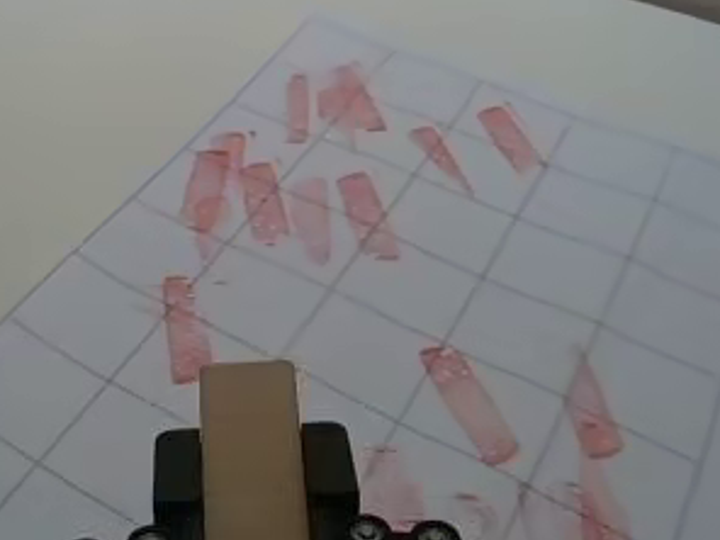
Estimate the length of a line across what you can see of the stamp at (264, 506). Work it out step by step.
Physical span ~ 1.8 cm
Edge pixels: (203, 510), (310, 504)
Span in pixels = sqrt((310 - 203)**2 + (510 - 504)**2) = 107 px
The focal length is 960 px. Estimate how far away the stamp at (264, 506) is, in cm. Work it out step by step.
Distance = focal length * physical span / span in pixels = 960 * 1.8 / 107 = 16.1 cm
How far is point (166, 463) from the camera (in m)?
0.163
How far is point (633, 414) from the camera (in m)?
0.278
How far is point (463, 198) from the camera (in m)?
0.335
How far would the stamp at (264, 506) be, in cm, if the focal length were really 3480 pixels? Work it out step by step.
Distance = focal length * physical span / span in pixels = 3480 * 1.8 / 107 = 58.5 cm
